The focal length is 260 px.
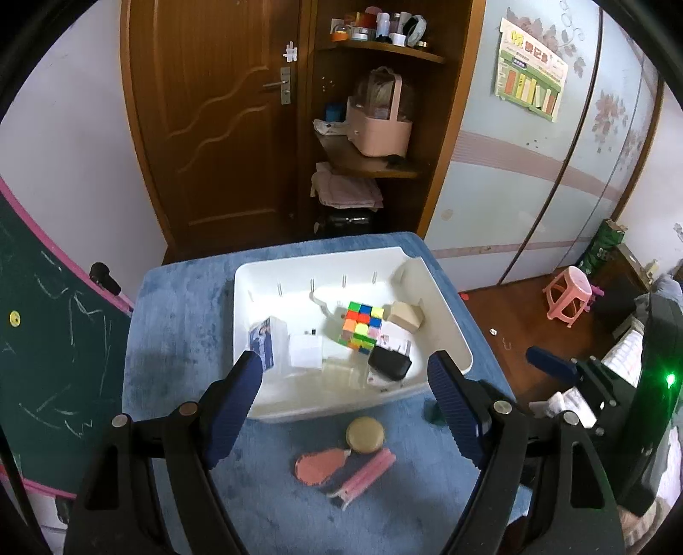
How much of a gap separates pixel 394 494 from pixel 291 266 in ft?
1.251

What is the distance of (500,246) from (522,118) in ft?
2.259

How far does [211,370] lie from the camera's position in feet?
1.184

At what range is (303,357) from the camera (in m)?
0.365

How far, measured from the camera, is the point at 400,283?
50.3cm

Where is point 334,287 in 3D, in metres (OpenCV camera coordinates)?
(-0.015, 0.003, 0.483)

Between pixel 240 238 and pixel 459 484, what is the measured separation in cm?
157.2

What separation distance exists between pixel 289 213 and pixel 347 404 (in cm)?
134.5

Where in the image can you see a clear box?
[340, 373]

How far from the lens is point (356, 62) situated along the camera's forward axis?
2.834ft

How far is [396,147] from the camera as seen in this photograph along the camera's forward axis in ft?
2.668

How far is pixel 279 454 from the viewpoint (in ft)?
0.964

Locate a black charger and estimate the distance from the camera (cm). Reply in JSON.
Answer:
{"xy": [389, 363], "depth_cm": 34.8}

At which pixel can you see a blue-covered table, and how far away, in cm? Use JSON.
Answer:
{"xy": [179, 325], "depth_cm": 40.4}

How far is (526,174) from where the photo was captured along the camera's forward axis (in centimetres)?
82.2

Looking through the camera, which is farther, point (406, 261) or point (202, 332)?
point (406, 261)

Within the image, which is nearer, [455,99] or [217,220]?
[455,99]

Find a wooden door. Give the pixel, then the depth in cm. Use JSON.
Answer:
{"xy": [222, 120], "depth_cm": 95.3}

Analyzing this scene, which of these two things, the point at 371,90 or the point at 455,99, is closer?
the point at 455,99

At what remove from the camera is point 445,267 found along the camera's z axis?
1.172 m

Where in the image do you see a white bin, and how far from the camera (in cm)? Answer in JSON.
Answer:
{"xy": [448, 312], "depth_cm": 36.9}

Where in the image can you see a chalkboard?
(51, 363)

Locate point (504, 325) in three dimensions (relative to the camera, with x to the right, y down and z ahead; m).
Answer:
(0.921, 0.227, 1.277)
